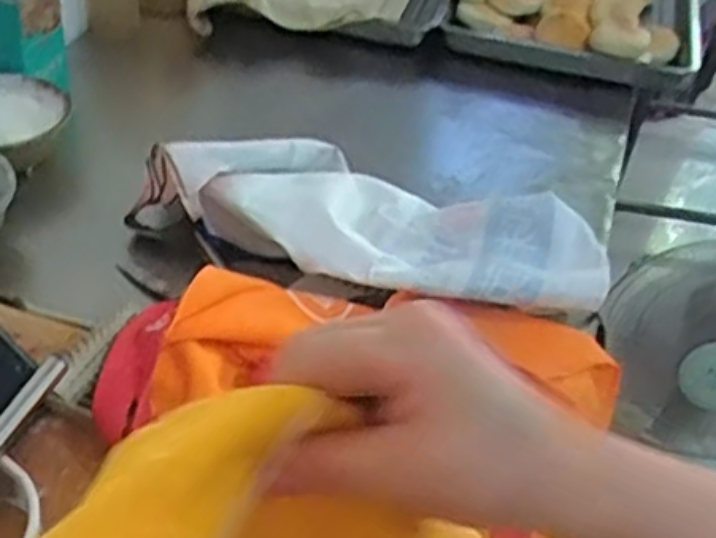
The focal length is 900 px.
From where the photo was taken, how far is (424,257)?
0.89 m

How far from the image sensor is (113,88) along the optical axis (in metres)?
1.33

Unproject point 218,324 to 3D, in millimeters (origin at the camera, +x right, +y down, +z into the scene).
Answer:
(-122, 48, 779)

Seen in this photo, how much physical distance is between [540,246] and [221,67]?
0.58 metres

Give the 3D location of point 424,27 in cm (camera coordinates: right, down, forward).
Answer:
(8.7, -31.5, 120.9)

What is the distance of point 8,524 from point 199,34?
0.79 m

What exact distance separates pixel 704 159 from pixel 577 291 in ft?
4.21

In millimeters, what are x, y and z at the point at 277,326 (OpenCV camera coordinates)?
(-73, 51, 803)

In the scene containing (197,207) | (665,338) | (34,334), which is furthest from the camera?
(665,338)

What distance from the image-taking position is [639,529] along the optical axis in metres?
0.35

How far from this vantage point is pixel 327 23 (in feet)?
3.84

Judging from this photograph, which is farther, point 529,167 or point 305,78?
point 305,78

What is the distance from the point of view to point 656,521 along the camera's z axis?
13.92 inches

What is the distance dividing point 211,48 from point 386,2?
265mm

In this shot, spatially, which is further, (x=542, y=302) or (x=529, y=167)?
(x=529, y=167)

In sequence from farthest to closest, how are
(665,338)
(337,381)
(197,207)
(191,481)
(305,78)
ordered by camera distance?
1. (665,338)
2. (305,78)
3. (197,207)
4. (337,381)
5. (191,481)

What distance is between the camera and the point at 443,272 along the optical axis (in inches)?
34.60

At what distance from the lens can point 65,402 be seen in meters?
0.71

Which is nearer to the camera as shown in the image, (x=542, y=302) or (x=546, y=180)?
(x=542, y=302)

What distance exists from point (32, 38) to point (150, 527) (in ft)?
2.90

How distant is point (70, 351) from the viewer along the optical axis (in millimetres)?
778

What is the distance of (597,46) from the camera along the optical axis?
116.8cm

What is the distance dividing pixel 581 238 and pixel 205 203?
1.203 feet
